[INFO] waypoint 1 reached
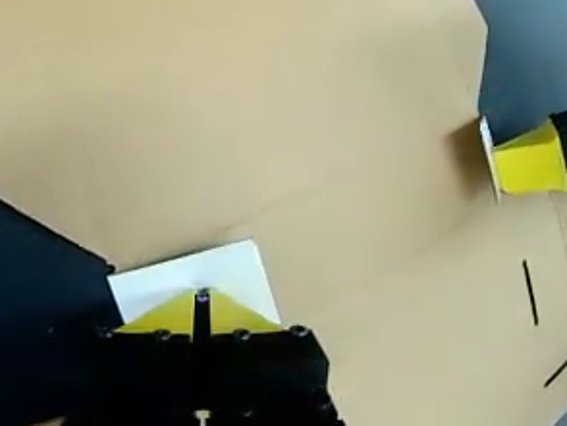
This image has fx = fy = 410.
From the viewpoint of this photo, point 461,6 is 196 mm away.
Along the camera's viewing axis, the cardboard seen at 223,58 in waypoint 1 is 130 mm out.
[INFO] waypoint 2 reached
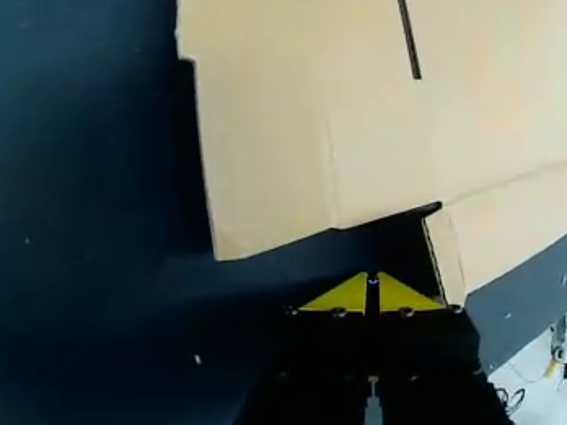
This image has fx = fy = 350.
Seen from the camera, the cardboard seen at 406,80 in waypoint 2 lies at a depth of 109 mm.
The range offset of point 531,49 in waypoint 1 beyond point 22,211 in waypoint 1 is 138 mm.
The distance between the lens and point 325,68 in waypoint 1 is 149 mm.
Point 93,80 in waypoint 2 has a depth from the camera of 83 mm.
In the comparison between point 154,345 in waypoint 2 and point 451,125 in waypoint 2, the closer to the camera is point 154,345 in waypoint 2.
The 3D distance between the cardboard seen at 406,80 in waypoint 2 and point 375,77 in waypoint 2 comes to 13 mm.
